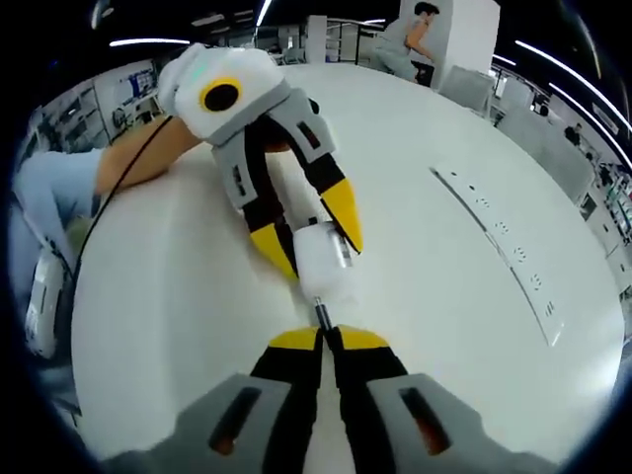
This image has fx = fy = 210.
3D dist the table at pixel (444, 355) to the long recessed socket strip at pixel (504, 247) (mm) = 153
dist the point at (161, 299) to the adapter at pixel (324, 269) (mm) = 153
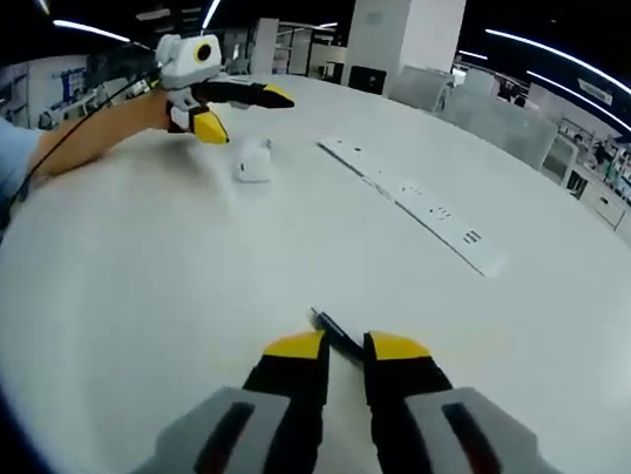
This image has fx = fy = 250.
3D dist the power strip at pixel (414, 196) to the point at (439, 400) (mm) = 235
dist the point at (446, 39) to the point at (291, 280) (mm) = 3671
